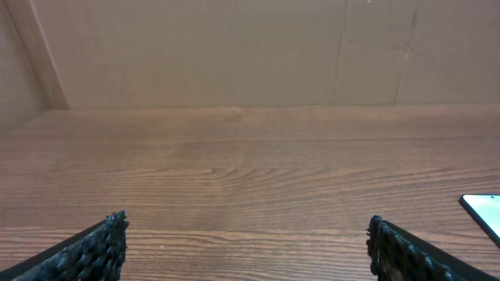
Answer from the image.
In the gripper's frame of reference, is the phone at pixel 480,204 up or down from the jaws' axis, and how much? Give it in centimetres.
Down 13.3 centimetres.

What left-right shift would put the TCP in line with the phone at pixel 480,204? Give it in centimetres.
Right 28.2 centimetres.

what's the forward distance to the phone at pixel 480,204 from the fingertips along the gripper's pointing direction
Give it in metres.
0.173 metres.

